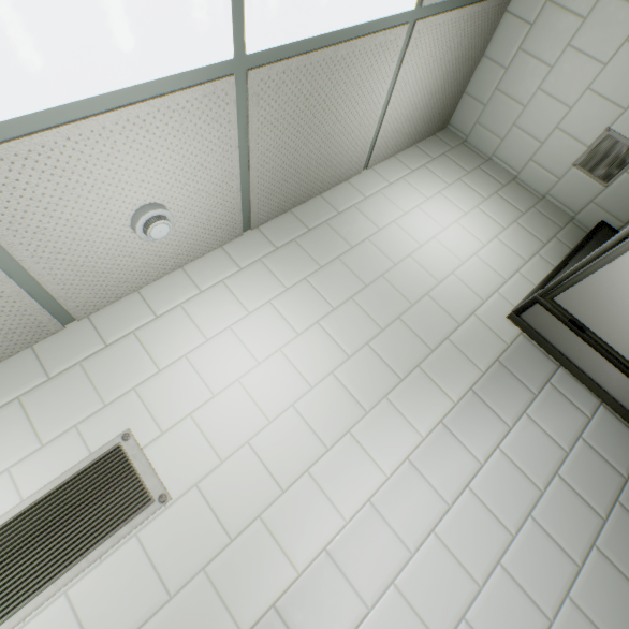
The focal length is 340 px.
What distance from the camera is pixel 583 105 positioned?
213 centimetres

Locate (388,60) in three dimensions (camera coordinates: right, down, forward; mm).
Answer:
(372, -1293, 1730)

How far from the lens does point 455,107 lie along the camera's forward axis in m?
2.65

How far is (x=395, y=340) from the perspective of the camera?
1812mm

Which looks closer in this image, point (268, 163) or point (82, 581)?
point (82, 581)

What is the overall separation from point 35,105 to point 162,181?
1.55ft

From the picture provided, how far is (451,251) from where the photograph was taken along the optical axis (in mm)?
2168

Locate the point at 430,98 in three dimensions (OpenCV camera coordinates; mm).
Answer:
(778, -1452, 2290)

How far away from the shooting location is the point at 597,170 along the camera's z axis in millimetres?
2244

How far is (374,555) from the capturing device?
1355 millimetres

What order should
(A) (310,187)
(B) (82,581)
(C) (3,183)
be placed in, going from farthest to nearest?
(A) (310,187) > (B) (82,581) > (C) (3,183)

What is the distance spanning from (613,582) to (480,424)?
0.74 metres

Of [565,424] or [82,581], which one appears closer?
[82,581]

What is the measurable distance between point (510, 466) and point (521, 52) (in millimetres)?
2494

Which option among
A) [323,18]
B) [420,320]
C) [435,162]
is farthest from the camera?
[435,162]

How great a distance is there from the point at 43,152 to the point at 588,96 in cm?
282

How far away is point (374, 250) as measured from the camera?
2080 mm

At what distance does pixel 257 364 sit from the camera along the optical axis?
64.6 inches

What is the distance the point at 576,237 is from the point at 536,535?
1.94 metres

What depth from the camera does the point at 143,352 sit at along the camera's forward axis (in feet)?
5.20

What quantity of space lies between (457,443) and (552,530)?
1.59ft

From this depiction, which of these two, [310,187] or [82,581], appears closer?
[82,581]

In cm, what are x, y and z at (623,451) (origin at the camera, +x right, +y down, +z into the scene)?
(150, 66, 171)
